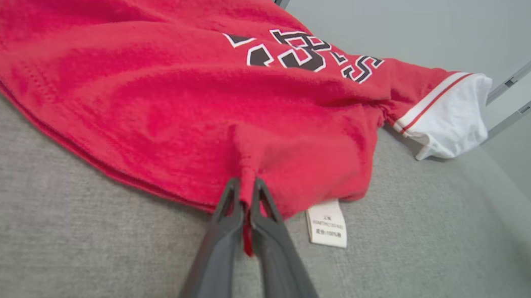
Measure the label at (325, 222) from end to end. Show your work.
Real span ≈ 2.6 cm
Edge pixels: (322, 202), (329, 245)
Span in the image = sqrt((329 - 322)^2 + (245 - 202)^2) = 44 px
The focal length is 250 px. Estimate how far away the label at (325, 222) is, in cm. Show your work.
Distance = focal length * real span / span in the image = 250 * 2.6 / 44 = 14.8 cm
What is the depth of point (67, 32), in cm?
13.8
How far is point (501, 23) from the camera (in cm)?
74.4
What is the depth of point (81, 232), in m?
0.091
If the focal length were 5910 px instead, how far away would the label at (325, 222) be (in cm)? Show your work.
Distance = focal length * real span / span in the image = 5910 * 2.6 / 44 = 349.2 cm
